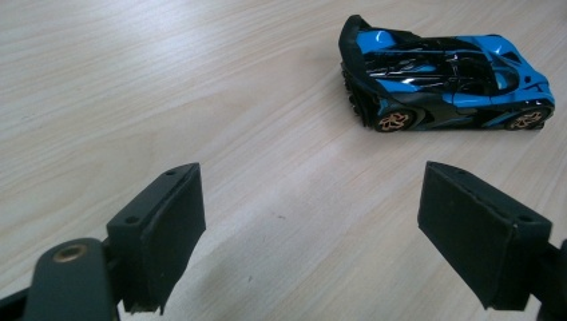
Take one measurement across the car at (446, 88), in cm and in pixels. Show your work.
Physical size ≈ 5.7 cm
Opposite edges: (446, 36), (446, 129)
Size in pixels = 129 - 36 = 93 px
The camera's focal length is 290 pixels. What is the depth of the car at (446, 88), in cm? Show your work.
Distance = focal length · physical size / size in pixels = 290 · 5.7 / 93 = 17.8 cm
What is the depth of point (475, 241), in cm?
7.1
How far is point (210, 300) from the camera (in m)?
0.12
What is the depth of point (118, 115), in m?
0.16
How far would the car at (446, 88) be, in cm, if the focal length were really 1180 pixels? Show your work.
Distance = focal length · physical size / size in pixels = 1180 · 5.7 / 93 = 72.3 cm
